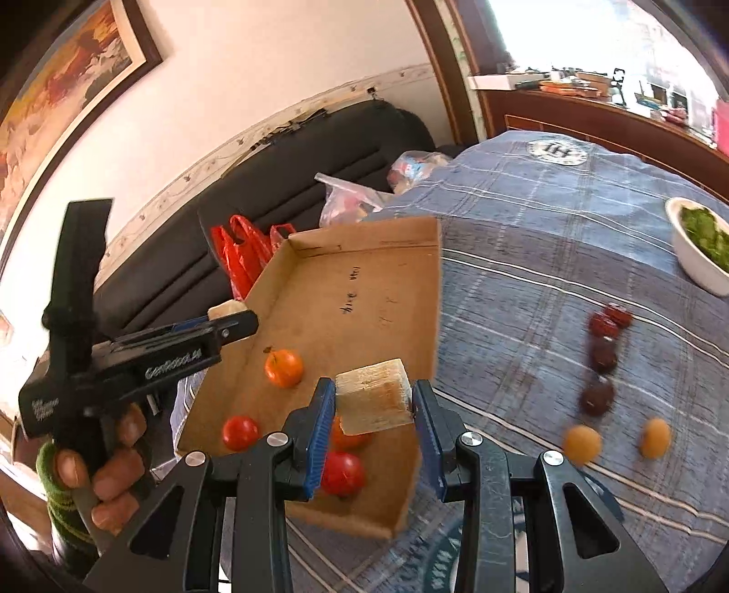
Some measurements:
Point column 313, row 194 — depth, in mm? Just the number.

1008

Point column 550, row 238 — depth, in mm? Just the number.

246

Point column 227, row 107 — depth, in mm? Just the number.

877

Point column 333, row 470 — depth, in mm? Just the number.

160

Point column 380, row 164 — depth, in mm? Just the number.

1048

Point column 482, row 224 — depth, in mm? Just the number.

295

